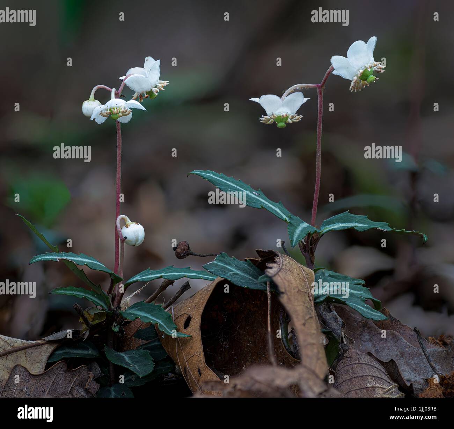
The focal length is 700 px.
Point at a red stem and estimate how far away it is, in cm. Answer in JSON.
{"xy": [319, 142], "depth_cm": 23.4}
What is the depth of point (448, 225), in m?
0.294
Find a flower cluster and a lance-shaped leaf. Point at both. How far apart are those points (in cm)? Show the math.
Flower cluster: at (341, 67), depth ≈ 22.4 cm
Lance-shaped leaf: at (360, 225), depth ≈ 22.9 cm
Gap in the image plane ≈ 5.1 cm
Depth gap = 22.9 − 22.4 = 0.5 cm
Total distance = √(gap in the image plane² + depth gap²) = √(5.1² + 0.5²) = 5.1 cm
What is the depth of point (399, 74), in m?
0.306
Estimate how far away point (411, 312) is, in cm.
28.5
